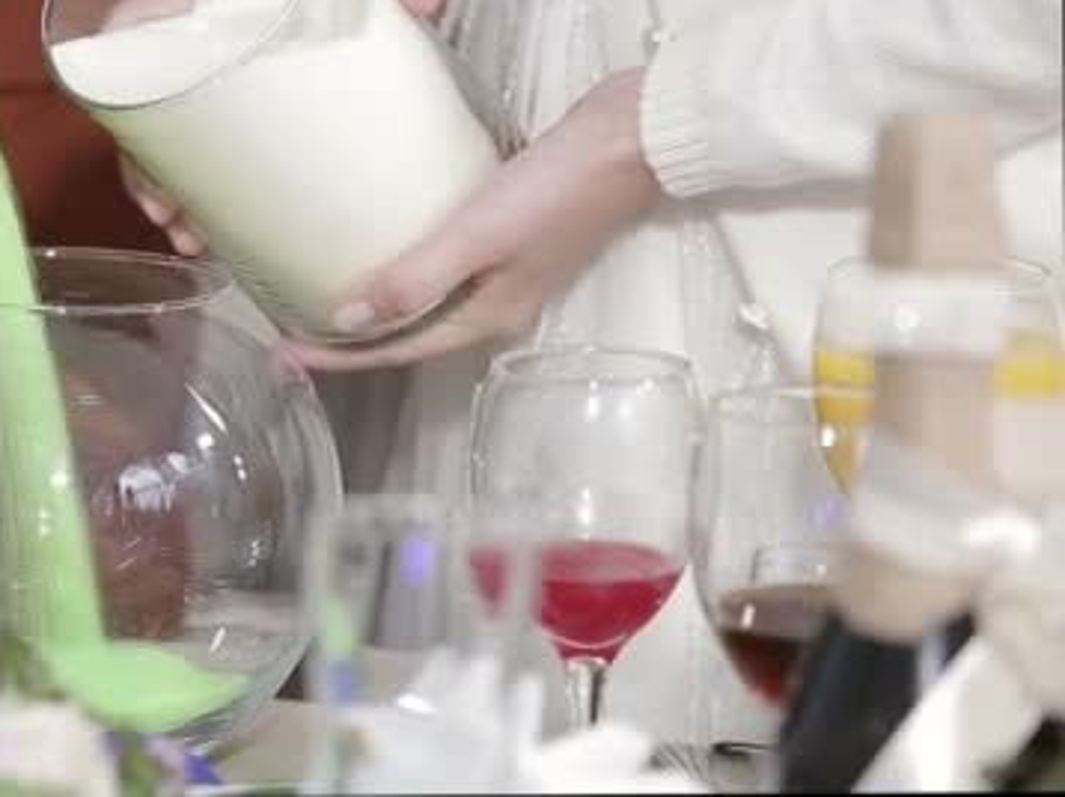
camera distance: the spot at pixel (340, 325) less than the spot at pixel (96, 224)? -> Yep.
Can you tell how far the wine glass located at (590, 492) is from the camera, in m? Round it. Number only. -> 1.5
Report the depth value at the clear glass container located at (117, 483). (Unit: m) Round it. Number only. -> 1.5
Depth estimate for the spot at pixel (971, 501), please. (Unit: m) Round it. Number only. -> 1.2
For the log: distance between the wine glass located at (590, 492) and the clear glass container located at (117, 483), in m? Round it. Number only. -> 0.2
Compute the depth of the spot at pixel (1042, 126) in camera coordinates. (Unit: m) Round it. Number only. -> 1.6
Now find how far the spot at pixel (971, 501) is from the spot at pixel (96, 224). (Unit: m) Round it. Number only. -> 0.9
